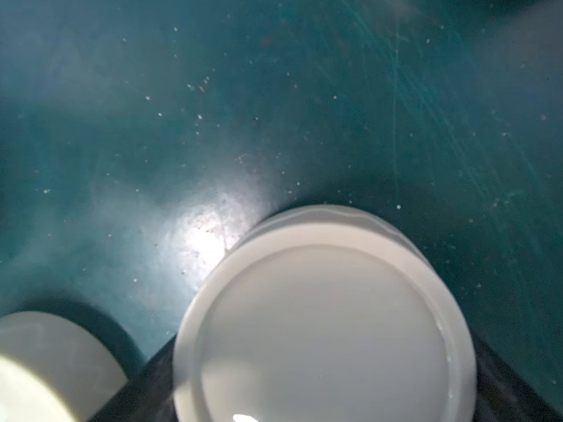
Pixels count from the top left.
Prompt: To get my fingers lined up with the beige lid at (325, 335), which way and how far do I move sideways?
Response: right: 0.2 cm

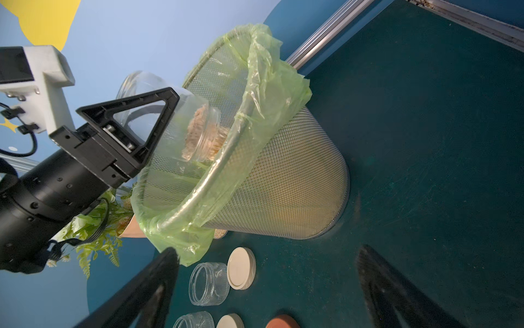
Prompt: To get my fingers lined up with the green liner at (269, 71), which way and how far do I move sideways?
Response: right: 0.5 cm

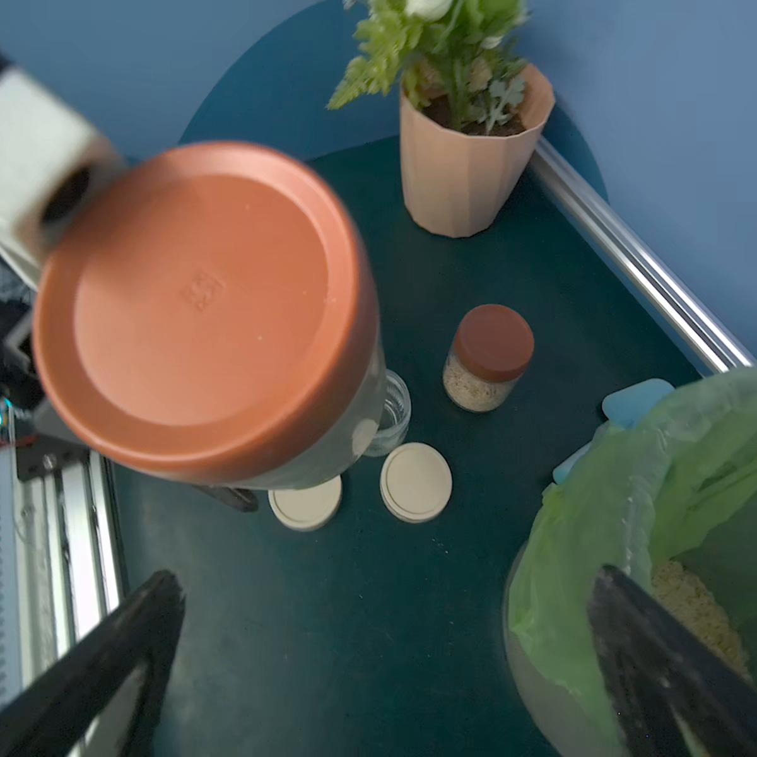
Prompt: To get my fingers lined up with the rust-red jar lid at (203, 308), which way and how far do I move sideways?
Response: left: 3.8 cm

